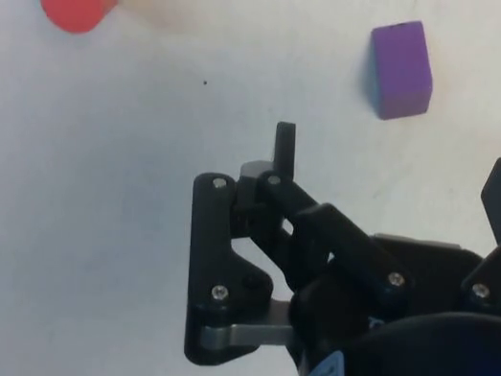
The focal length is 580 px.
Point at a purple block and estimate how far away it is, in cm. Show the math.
Location: (400, 52)
Edge pixels: (399, 24), (407, 115)
Apparent size = sqrt((407 - 399)**2 + (115 - 24)**2) = 91 px
Real size ~ 5.4 cm
Distance = focal length * real size / apparent size = 580 * 5.4 / 91 = 34.4 cm
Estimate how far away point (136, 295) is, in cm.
46.3
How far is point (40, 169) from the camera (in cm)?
39.4
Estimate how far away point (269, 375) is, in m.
0.520
